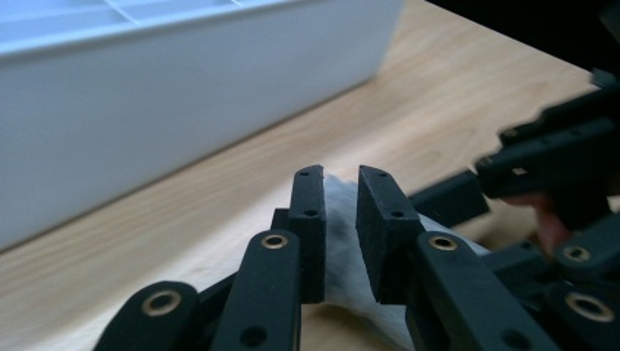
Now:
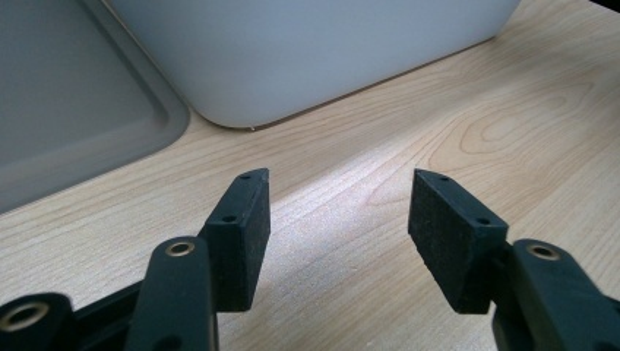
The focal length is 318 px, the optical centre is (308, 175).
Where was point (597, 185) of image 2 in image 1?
hidden
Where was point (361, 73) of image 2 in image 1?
[156, 159]
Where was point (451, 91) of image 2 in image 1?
[298, 159]
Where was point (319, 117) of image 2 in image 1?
[95, 223]
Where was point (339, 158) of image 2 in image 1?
[96, 291]
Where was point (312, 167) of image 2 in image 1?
[43, 315]
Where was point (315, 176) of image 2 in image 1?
[39, 332]
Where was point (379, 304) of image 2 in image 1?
out of view
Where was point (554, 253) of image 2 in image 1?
on the gripper
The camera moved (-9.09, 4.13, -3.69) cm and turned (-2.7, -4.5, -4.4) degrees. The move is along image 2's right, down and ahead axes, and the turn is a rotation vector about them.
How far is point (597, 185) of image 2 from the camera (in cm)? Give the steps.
Match in image 1: hidden, so can't triangulate
Estimated depth ≈ 18.0 cm
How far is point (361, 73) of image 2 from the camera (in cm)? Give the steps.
Match in image 1: (156, 159)
Lens distortion: small
With the camera's turn undone = (156, 159) rotated by (2.7, 4.5, 4.4) degrees = (187, 134)
Shift in x = 187 − 361 = -174 px
Pixels from centre = 187 − 308 = -121 px
Depth = (focal length × move right − pixels from centre × move ahead) / shift = (318 × (-9.09) − (-121) × (-3.69)) / (-174) = (-2890.62 − 446.49) / (-174) = -3337.11 / (-174) = 19.2 cm
